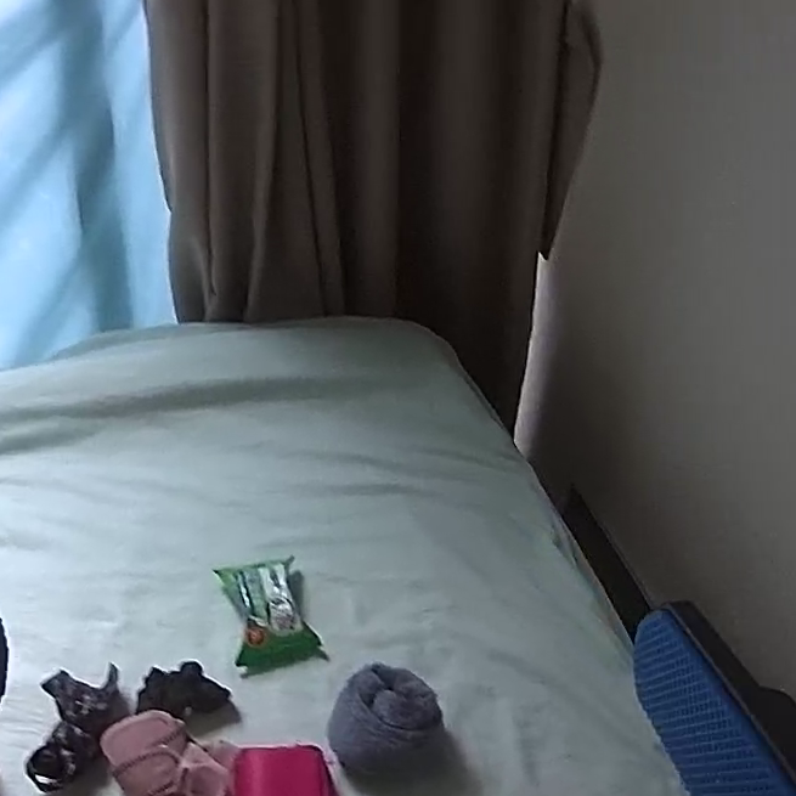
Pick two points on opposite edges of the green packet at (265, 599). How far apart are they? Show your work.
Physical size ~ 9.0 cm
Opposite edges: (257, 563), (281, 665)
Size in the image = sqrt((281 - 257)**2 + (665 - 563)**2) = 105 px
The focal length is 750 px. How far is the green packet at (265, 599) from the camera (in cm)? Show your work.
Depth = focal length * physical size / size in the image = 750 * 9.0 / 105 = 64.3 cm
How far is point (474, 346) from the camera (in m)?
1.093
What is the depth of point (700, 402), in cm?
69.5
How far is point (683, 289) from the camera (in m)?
0.705
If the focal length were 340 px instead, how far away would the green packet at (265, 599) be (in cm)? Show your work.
Depth = focal length * physical size / size in the image = 340 * 9.0 / 105 = 29.1 cm
